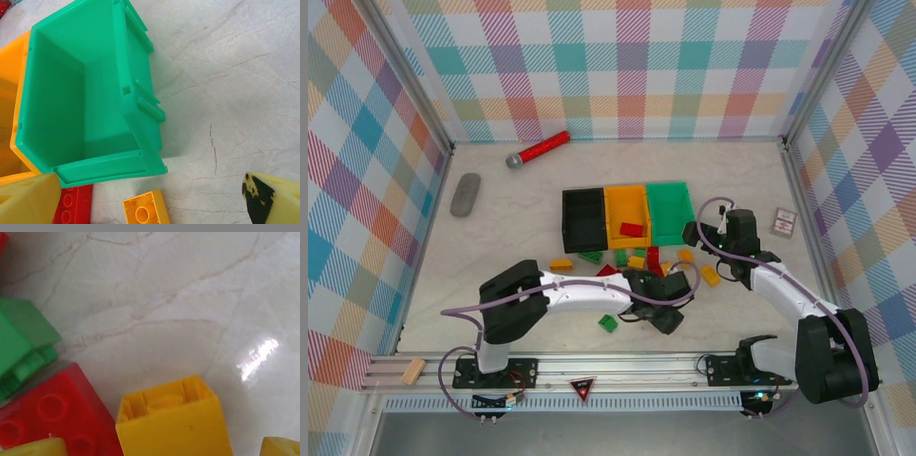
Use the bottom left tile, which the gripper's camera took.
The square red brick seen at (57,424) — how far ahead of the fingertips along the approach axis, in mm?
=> Approximately 9 millimetres.
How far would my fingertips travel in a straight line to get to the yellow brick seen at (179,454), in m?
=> Approximately 0.007 metres.
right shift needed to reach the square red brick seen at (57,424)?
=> Nope.
